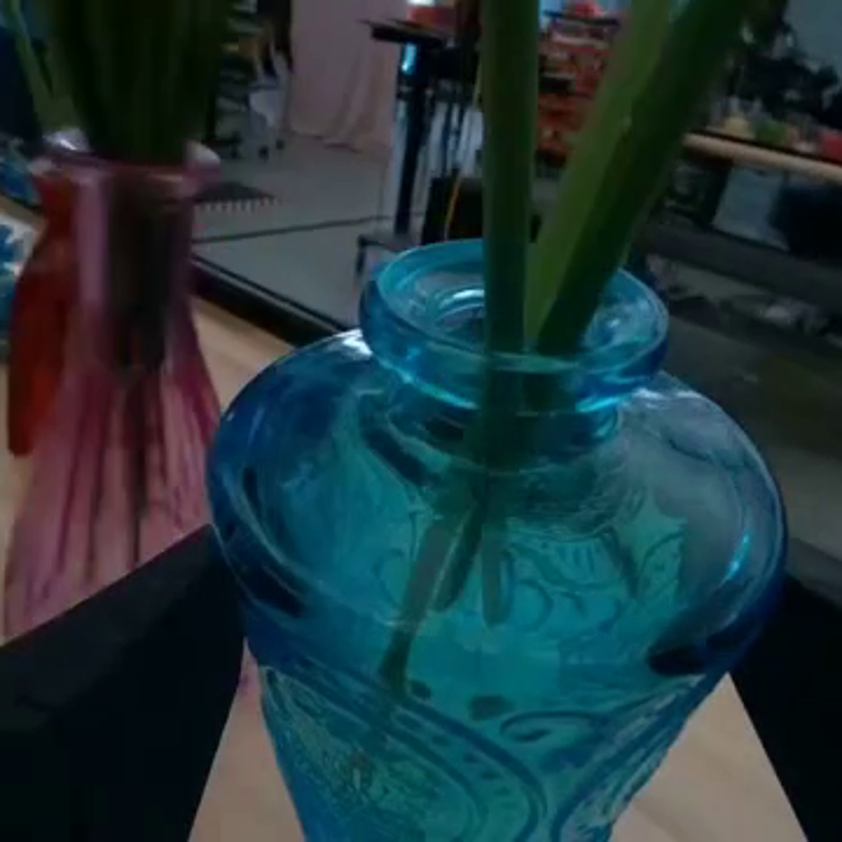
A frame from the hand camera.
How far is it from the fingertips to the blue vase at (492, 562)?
About 34 millimeters from the blue vase at (492, 562).
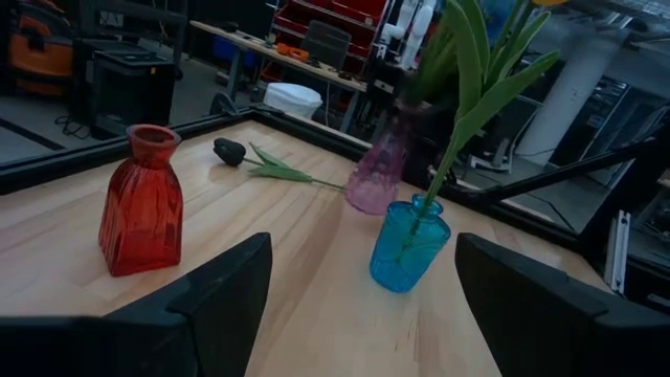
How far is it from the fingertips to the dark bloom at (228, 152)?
About 419 millimeters from the dark bloom at (228, 152).
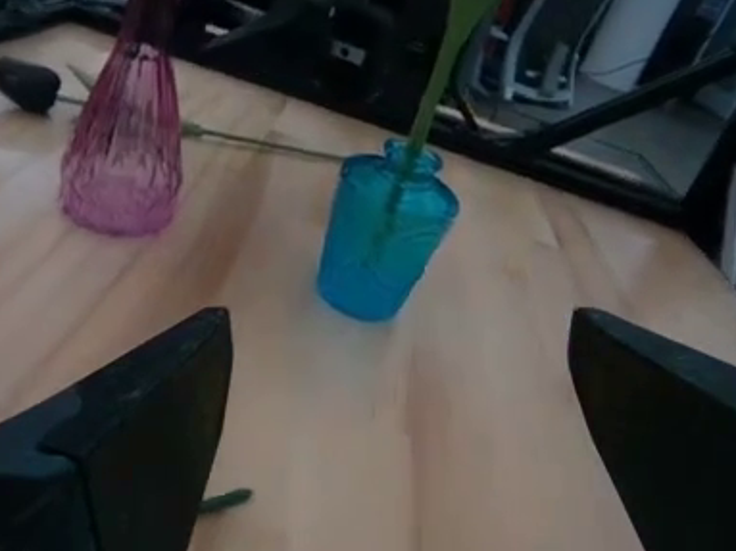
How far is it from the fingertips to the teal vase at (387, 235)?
About 225 millimeters from the teal vase at (387, 235).
